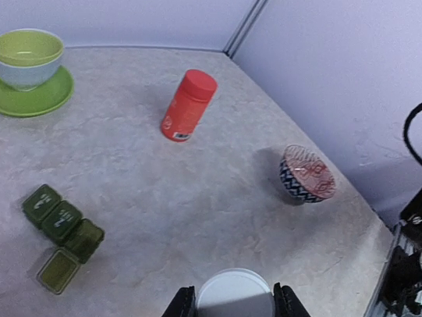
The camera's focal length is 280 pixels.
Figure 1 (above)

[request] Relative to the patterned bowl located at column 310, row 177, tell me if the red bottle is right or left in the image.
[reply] left
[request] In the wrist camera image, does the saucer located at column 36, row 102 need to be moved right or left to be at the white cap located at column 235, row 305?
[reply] right
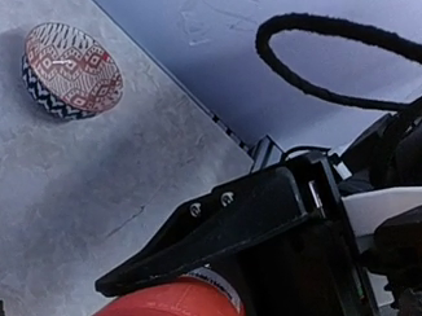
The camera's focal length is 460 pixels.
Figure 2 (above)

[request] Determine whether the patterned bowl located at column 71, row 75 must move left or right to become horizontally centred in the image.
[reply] right
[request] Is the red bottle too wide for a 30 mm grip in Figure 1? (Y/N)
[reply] Y
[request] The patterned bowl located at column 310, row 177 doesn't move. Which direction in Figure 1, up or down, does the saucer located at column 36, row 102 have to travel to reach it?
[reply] down
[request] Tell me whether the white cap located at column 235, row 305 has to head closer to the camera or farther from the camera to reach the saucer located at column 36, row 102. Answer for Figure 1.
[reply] farther
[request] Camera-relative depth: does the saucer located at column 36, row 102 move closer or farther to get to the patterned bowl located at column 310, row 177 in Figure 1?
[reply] farther
